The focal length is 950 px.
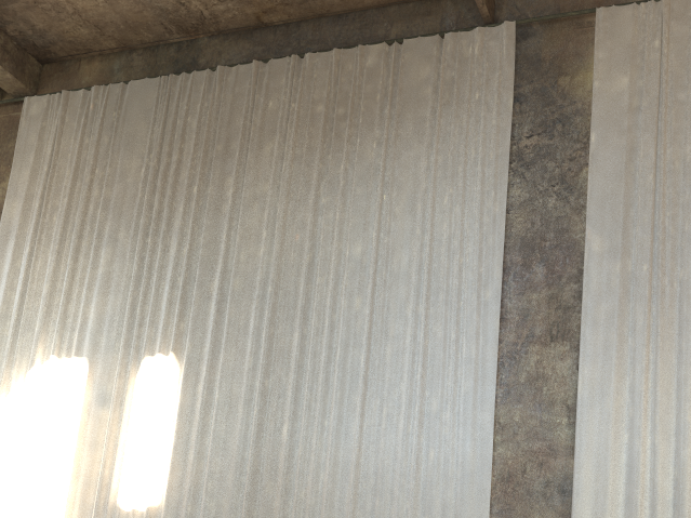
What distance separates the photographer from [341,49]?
13.2 m

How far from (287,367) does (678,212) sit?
489 centimetres

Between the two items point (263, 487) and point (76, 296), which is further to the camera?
point (76, 296)

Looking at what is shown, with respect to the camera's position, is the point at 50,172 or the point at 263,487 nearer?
the point at 263,487

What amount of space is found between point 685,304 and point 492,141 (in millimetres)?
3141

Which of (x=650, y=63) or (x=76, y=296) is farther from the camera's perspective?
(x=76, y=296)

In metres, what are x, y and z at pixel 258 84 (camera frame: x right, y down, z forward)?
(-1.18, -2.35, 13.57)

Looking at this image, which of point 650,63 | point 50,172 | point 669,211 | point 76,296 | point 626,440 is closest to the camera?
point 626,440

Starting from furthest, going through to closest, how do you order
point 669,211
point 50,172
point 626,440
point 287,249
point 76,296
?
1. point 50,172
2. point 76,296
3. point 287,249
4. point 669,211
5. point 626,440

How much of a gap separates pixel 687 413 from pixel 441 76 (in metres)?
5.32

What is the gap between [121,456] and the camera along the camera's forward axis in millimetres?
12096

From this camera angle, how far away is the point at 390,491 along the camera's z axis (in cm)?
1053

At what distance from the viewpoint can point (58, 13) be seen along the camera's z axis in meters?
14.4

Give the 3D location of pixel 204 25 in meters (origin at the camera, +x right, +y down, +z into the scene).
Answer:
(-2.01, -3.29, 14.29)

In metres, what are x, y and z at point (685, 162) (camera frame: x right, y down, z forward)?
(3.79, -1.06, 10.79)

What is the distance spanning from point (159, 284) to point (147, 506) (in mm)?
3019

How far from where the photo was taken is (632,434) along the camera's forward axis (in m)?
9.79

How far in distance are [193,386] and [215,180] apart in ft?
9.53

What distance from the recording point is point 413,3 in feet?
43.6

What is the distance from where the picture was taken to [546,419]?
10351 mm

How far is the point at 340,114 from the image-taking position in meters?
12.8

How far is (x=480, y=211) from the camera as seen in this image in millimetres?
11477

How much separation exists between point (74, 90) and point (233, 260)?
4.33 meters
